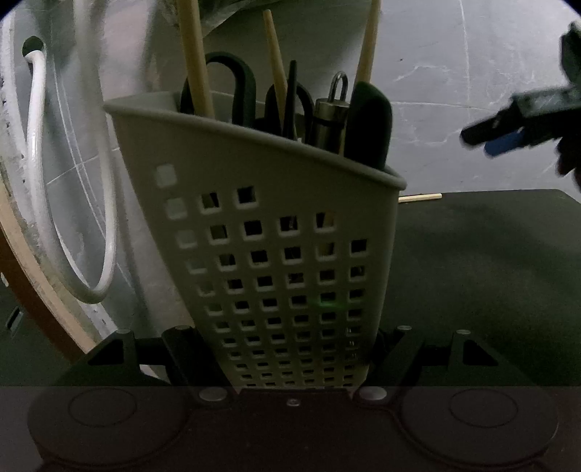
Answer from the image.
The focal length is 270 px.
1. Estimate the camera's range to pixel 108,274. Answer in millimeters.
305 mm
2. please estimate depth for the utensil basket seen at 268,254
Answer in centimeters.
7.5 cm
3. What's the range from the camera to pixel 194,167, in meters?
0.060 m
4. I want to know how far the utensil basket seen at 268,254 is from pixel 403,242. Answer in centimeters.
26.2 cm
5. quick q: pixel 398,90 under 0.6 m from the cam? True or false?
true
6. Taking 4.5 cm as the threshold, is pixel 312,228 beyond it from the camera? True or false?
true
